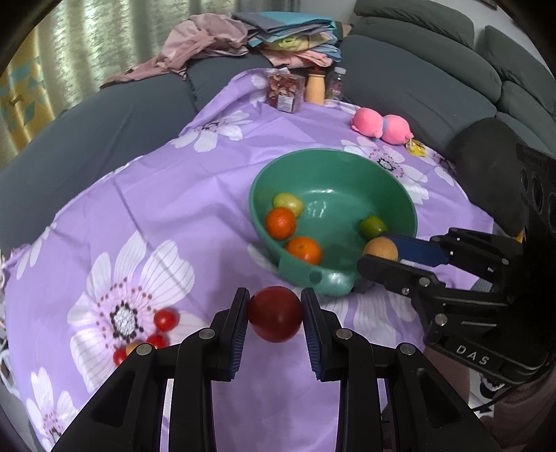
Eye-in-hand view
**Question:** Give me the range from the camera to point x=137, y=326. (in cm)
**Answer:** 20.8cm.

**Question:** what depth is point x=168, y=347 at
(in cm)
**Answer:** 6.9cm.

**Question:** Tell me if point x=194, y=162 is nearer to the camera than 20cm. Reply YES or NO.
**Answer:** NO.

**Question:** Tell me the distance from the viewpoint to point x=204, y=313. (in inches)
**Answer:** 8.9in.

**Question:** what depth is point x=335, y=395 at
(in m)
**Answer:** 0.160m.

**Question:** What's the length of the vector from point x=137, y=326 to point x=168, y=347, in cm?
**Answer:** 20.0cm.

